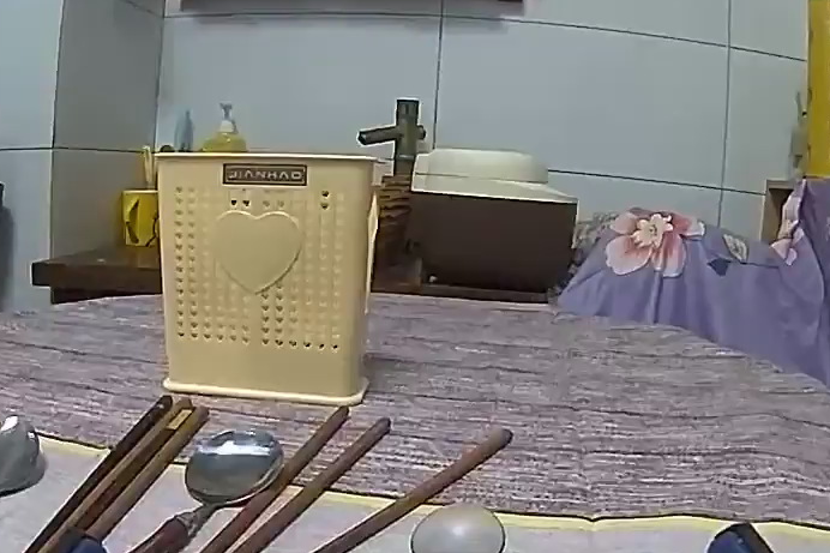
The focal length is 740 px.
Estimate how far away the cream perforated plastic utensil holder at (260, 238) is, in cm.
47.9
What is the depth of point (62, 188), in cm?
114.6
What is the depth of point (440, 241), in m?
1.007
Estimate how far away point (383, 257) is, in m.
1.165
